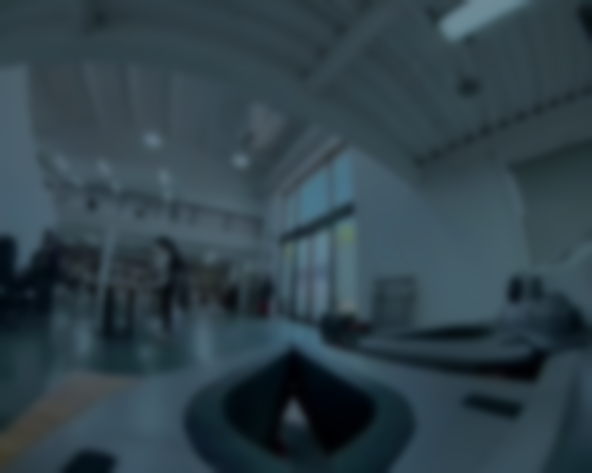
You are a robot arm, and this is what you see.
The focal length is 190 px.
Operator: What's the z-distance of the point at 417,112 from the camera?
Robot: 1.61 metres
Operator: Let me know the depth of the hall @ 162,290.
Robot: 2.44 metres
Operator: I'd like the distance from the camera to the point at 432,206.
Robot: 2.28 metres
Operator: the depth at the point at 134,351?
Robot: 1.62 metres
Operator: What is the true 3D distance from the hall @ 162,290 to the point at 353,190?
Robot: 3.84 metres
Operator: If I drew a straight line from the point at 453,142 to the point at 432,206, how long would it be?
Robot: 0.89 metres
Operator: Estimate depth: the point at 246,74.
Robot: 1.19 metres
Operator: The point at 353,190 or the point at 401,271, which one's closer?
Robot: the point at 401,271
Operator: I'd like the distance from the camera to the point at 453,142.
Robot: 1.88 metres
